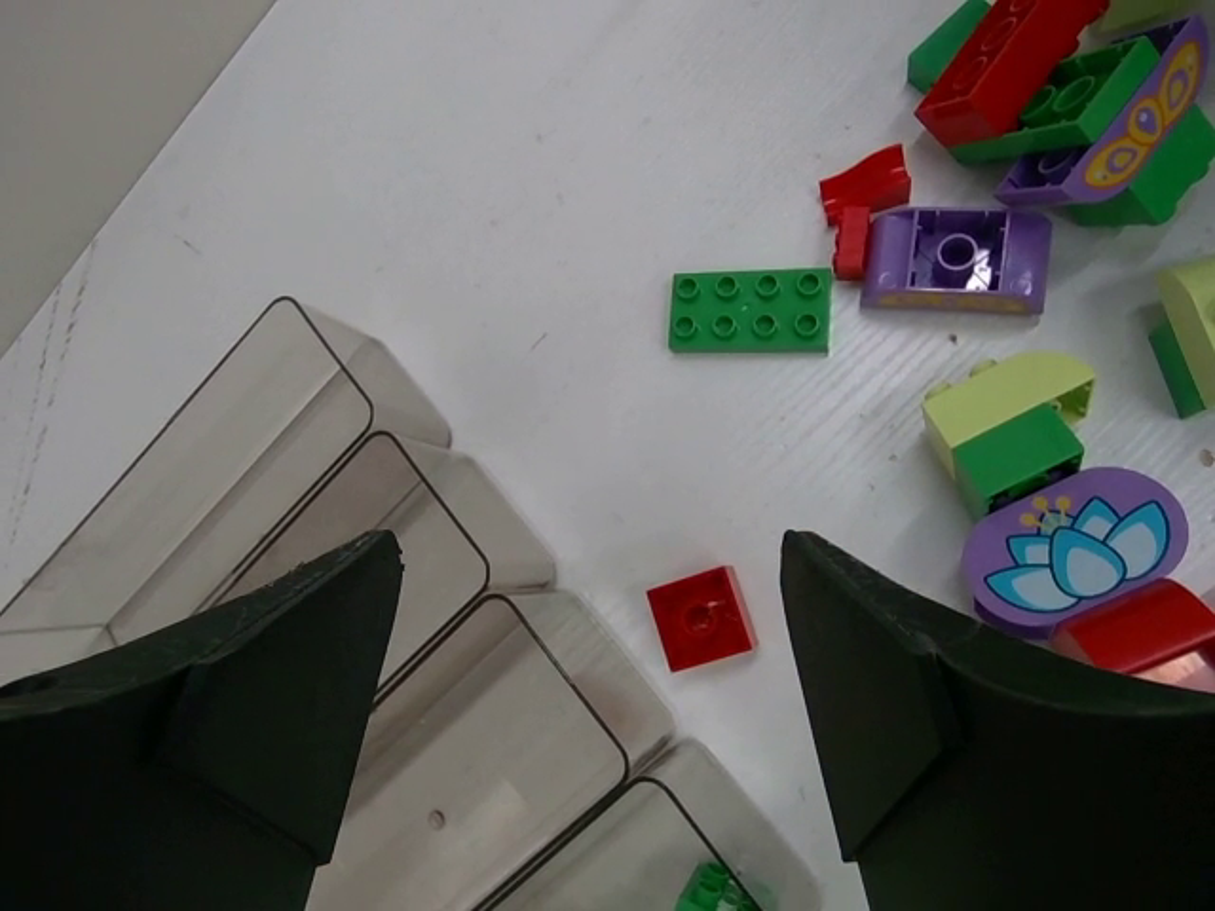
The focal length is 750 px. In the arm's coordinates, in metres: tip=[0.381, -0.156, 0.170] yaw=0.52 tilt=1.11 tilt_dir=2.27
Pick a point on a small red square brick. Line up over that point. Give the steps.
Small red square brick: pixel (701, 619)
Where the gripper would land: (722, 574)
Gap right in the image ≈ -0.009 m
Gap up in the image ≈ -0.016 m
Image right, in the arm's axes = (cos(yaw), sin(yaw)) = (cos(0.52), sin(0.52)) = (0.868, 0.497)
Image up, in the arm's axes = (-sin(yaw), cos(yaw)) = (-0.497, 0.868)
Move = gap right * image right + gap up * image up = -0.009 * (0.868, 0.497) + (-0.016) * (-0.497, 0.868) = (0.000, -0.018) m
New position = tip + move = (0.381, -0.156) + (0.000, -0.018) = (0.381, -0.174) m
Distance to move = sqrt(0.000^2 + (-0.018)^2) = 0.018 m
Lined up already (within 0.02 m)? 0.018 < 0.02, so yes
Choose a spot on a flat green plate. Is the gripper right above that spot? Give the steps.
Flat green plate: pixel (750, 310)
Where the gripper would land: (722, 574)
Gap right in the image ≈ 0.013 m
Gap up in the image ≈ 0.104 m
Image right, in the arm's axes = (cos(yaw), sin(yaw)) = (cos(0.52), sin(0.52)) = (0.868, 0.497)
Image up, in the arm's axes = (-sin(yaw), cos(yaw)) = (-0.497, 0.868)
Move = gap right * image right + gap up * image up = 0.013 * (0.868, 0.497) + 0.104 * (-0.497, 0.868) = (-0.040, 0.097) m
New position = tip + move = (0.381, -0.156) + (-0.040, 0.097) = (0.341, -0.059) m
Distance to move = sqrt((-0.040)^2 + 0.097^2) = 0.105 m
Lined up (within 0.02 m)? 0.105 >= 0.02, so no
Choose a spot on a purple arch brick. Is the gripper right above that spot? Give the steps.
Purple arch brick: pixel (953, 259)
Where the gripper would land: (722, 574)
Gap right in the image ≈ 0.088 m
Gap up in the image ≈ 0.110 m
Image right, in the arm's axes = (cos(yaw), sin(yaw)) = (cos(0.52), sin(0.52)) = (0.868, 0.497)
Image up, in the arm's axes = (-sin(yaw), cos(yaw)) = (-0.497, 0.868)
Move = gap right * image right + gap up * image up = 0.088 * (0.868, 0.497) + 0.110 * (-0.497, 0.868) = (0.022, 0.139) m
New position = tip + move = (0.381, -0.156) + (0.022, 0.139) = (0.403, -0.017) m
Distance to move = sqrt(0.022^2 + 0.139^2) = 0.141 m
Lined up (within 0.02 m)? 0.141 >= 0.02, so no
